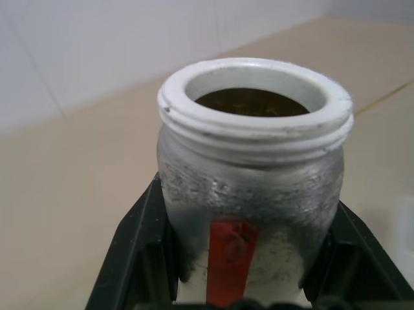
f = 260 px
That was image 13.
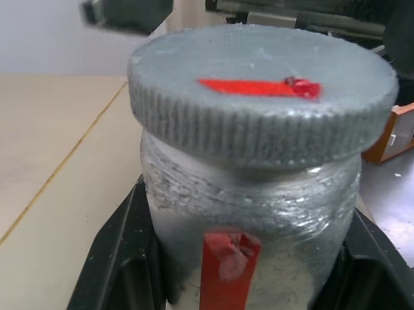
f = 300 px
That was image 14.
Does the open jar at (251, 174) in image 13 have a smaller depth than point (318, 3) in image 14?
Yep.
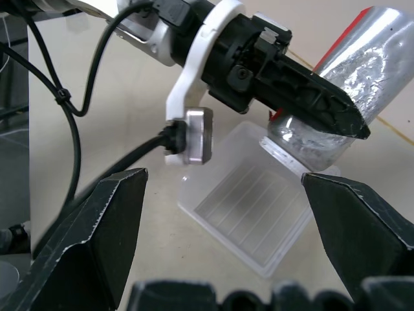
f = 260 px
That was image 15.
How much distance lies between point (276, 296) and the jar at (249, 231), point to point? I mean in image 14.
0.7 in.
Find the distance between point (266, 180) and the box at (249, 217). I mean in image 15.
1.8 in.
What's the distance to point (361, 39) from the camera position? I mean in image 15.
5.9 in.
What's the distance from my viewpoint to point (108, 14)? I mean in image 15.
6.7 in.
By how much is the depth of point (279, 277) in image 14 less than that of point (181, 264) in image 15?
6.5 in.
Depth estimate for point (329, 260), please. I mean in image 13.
2.5 in.
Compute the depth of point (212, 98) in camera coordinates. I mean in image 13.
2.7 in.
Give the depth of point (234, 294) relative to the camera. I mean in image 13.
2.6 in.
